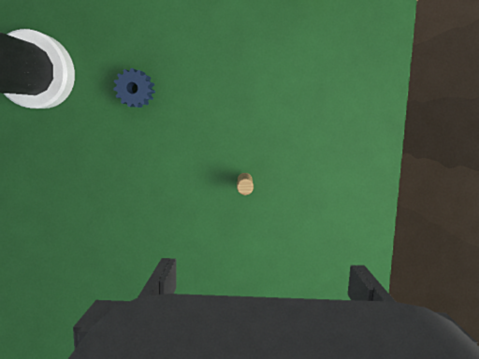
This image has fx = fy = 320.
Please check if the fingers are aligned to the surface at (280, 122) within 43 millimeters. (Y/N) N.
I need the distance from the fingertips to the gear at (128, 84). 328 millimeters.
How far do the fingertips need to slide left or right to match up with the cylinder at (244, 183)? Left by 7 millimeters.
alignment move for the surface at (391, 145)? Right by 184 millimeters, up by 37 millimeters.
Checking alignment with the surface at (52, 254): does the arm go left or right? Left.
